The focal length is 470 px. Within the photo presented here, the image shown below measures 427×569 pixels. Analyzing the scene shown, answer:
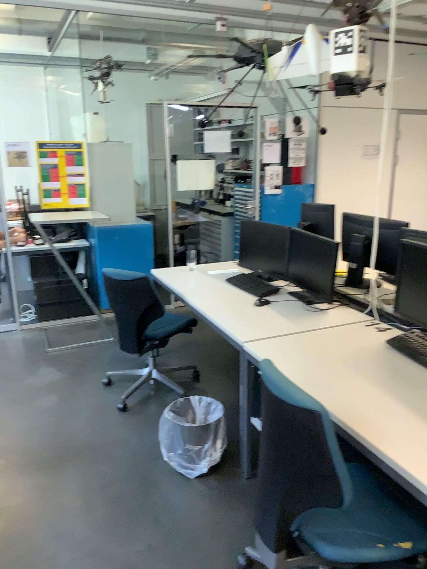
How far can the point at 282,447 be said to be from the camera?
1.36 metres

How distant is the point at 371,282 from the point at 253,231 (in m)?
0.94

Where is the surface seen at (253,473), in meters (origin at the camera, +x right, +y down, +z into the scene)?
(0.21, 0.99, 2.40)

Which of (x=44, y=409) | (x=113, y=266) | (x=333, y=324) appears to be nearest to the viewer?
(x=333, y=324)

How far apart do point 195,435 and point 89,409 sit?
966 millimetres

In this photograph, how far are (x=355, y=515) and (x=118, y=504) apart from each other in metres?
1.17

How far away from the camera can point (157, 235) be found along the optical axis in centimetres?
487

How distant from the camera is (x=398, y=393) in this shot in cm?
177

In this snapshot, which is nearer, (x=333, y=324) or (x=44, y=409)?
(x=333, y=324)

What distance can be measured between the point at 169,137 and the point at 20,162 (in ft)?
4.63

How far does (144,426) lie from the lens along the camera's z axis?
287cm

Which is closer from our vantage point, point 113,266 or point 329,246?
point 329,246

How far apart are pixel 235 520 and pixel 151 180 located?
3536 mm

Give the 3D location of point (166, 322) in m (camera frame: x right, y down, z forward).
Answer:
(-0.31, 0.30, 3.19)

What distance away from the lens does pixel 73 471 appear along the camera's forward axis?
2.46 metres

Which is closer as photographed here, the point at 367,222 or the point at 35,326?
the point at 367,222

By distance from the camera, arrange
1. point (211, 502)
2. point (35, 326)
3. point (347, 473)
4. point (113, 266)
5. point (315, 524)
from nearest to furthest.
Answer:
point (315, 524)
point (347, 473)
point (211, 502)
point (35, 326)
point (113, 266)

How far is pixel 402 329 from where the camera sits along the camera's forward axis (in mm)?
2281

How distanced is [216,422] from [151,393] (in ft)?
2.45

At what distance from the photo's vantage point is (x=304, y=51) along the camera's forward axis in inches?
96.2

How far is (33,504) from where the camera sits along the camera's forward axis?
2.23 meters

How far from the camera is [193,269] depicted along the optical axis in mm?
3756

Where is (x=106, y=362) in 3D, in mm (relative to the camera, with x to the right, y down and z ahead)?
(-833, 662, 3723)
